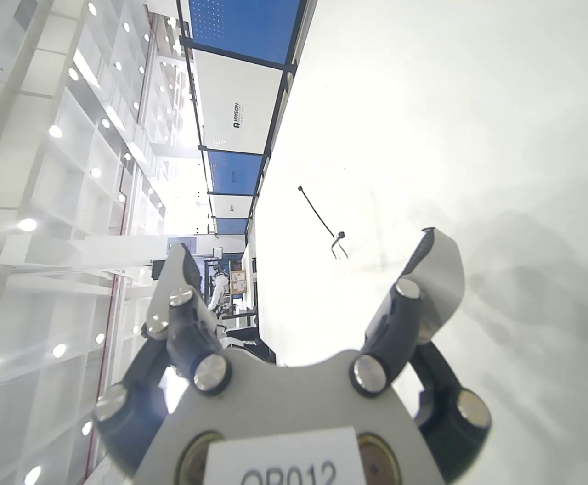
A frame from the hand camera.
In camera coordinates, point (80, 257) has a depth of 10 feet.
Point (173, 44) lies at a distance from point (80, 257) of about 14 feet.
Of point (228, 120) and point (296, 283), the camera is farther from point (228, 120).
